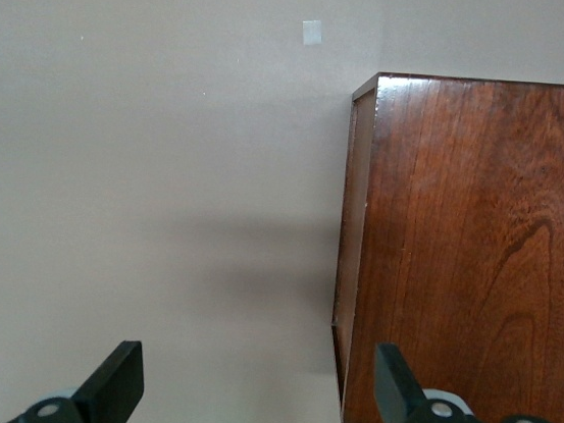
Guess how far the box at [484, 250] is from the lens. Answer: 34.9 centimeters
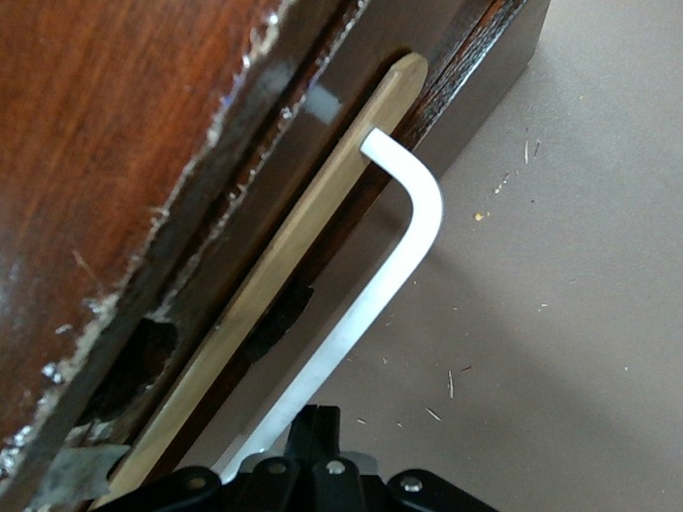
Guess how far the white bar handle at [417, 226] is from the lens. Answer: 12.2 centimeters
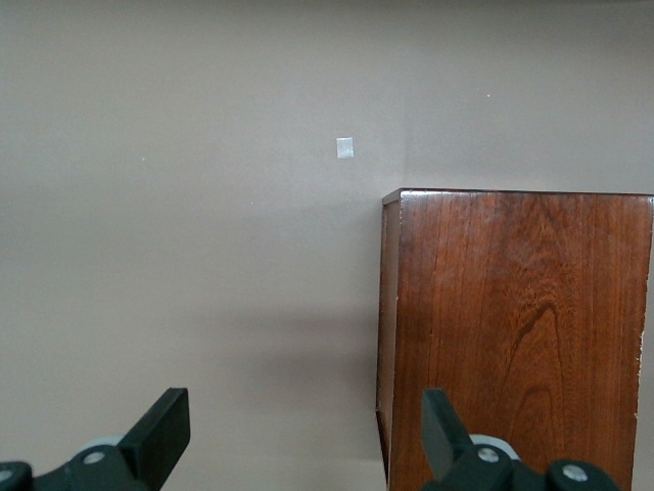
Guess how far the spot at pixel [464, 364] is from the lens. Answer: 41.0 centimeters
